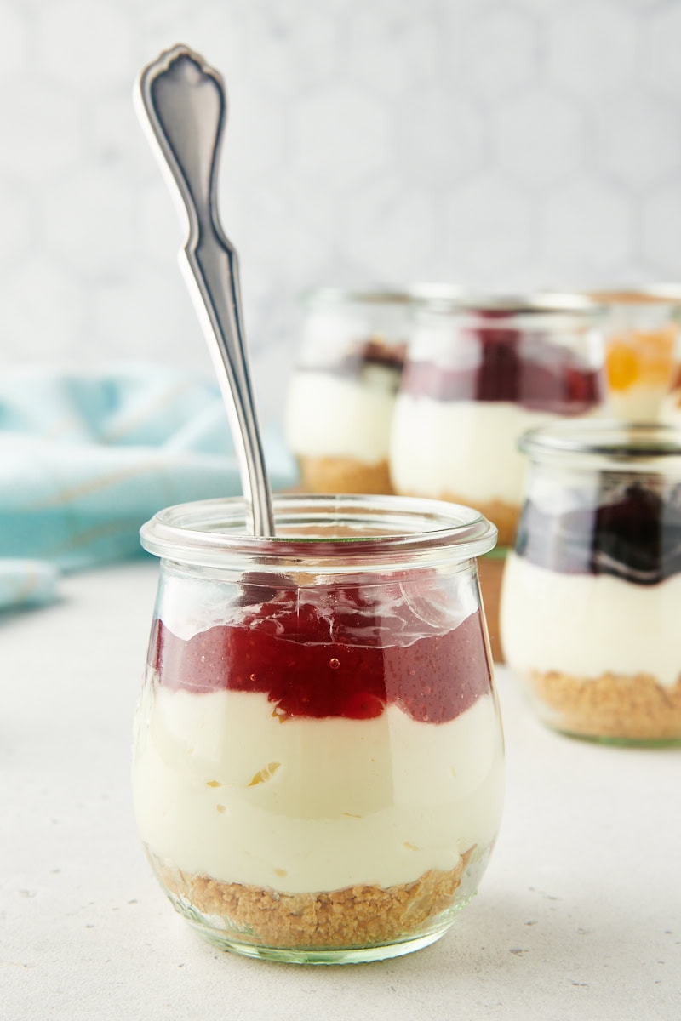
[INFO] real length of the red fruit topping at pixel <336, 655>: 2.4 inches
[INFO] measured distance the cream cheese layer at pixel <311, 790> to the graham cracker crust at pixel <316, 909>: 0.9 inches
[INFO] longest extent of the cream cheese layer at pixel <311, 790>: 2.6 inches
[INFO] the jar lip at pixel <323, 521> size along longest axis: 2.8 inches
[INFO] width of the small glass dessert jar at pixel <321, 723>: 2.6 inches
